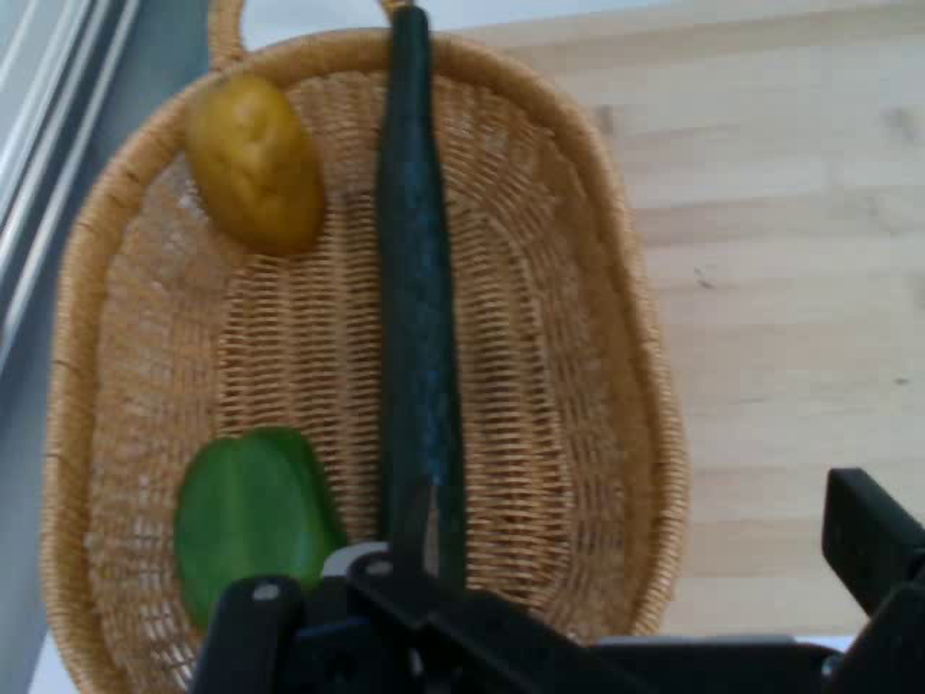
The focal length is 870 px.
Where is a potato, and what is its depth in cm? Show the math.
Position in the image: (252, 155)
Edges: (223, 81), (290, 254)
Size in the image = √((290 - 223)² + (254 - 81)²) = 186 px
Real size ≈ 9.0 cm
Distance = focal length × real size / size in the image = 870 × 9.0 / 186 = 42.1 cm
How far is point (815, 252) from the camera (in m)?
0.436
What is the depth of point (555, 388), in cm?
42.0
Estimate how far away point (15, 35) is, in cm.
60.2
